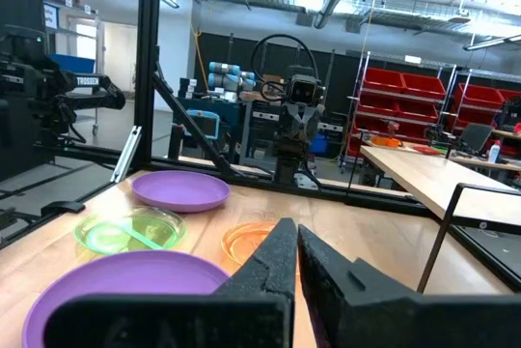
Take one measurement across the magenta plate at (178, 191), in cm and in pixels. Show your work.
Real size ≈ 18.1 cm
Opposite edges: (134, 191), (229, 191)
Size in pixels = 229 - 134 = 95 px
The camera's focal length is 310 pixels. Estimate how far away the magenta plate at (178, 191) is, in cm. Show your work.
Depth = focal length × real size / size in pixels = 310 × 18.1 / 95 = 59.1 cm
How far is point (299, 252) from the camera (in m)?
0.09
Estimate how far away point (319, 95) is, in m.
0.59
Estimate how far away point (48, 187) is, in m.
2.61
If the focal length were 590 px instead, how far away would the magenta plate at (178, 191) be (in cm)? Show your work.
Depth = focal length × real size / size in pixels = 590 × 18.1 / 95 = 112.4 cm
